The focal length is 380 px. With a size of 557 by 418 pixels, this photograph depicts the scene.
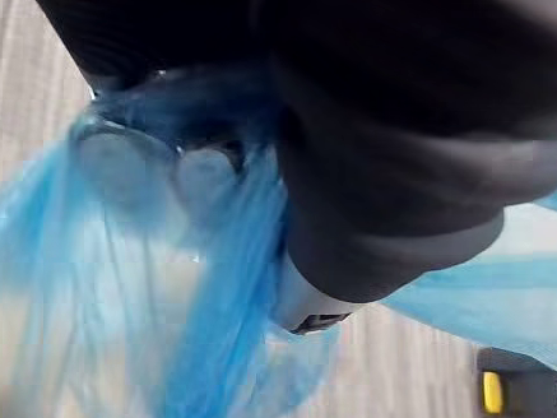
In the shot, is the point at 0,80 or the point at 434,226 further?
the point at 0,80

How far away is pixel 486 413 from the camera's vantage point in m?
1.168

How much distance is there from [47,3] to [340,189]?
0.058 m

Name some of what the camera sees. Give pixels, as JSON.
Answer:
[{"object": "thin blue bag", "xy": [111, 319]}]

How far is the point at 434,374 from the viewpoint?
41.18 inches

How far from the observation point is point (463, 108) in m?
0.051

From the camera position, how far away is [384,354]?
3.122 feet

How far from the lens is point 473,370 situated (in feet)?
3.865

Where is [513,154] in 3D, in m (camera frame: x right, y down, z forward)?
(0.034, -0.008, 0.055)

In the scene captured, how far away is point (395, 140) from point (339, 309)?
2.24 inches

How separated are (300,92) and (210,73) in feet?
0.100

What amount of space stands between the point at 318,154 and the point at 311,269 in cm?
3.4

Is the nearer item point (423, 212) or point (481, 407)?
point (423, 212)

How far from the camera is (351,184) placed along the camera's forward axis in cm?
6.3

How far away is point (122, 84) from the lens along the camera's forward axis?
0.088m

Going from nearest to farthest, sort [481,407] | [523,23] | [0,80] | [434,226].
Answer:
[523,23]
[434,226]
[0,80]
[481,407]

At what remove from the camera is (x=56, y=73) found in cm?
64.3

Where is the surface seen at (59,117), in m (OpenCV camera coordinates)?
(-0.333, -0.135, 0.626)
